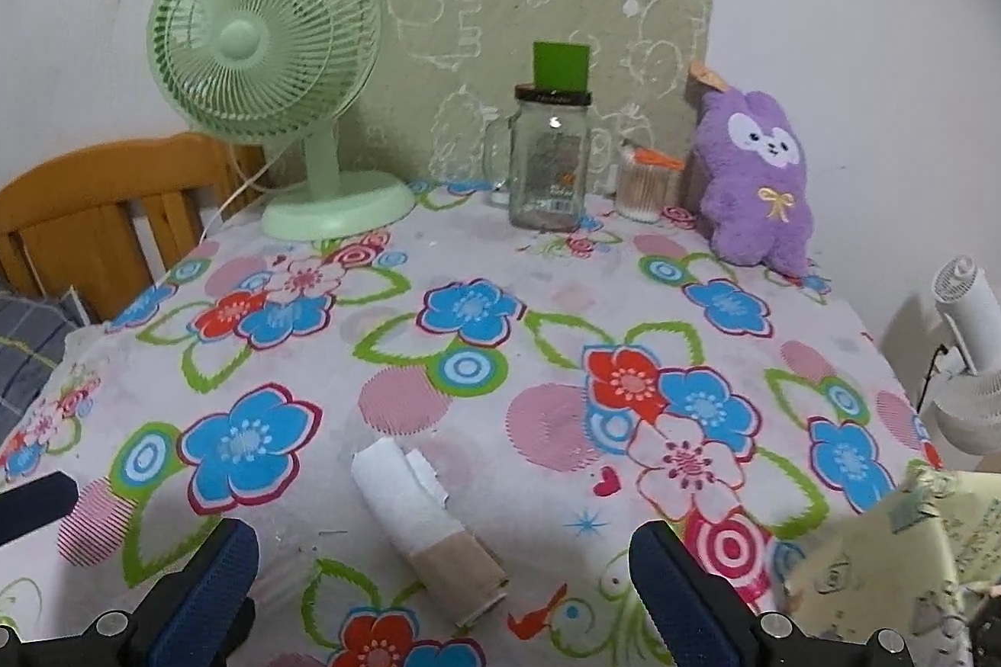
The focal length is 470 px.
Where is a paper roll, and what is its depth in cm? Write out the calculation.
Position in the image: (428, 531)
Edge pixels: (397, 550), (450, 513)
Size in the image = sqrt((450 - 397)**2 + (550 - 513)**2) = 65 px
Physical size ~ 2.7 cm
Depth = focal length * physical size / size in the image = 470 * 2.7 / 65 = 19.5 cm
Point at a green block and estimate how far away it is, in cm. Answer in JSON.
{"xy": [561, 65], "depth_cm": 32.4}
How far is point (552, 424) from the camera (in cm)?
24.8
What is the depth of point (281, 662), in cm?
15.9
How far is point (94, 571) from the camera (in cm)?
18.1
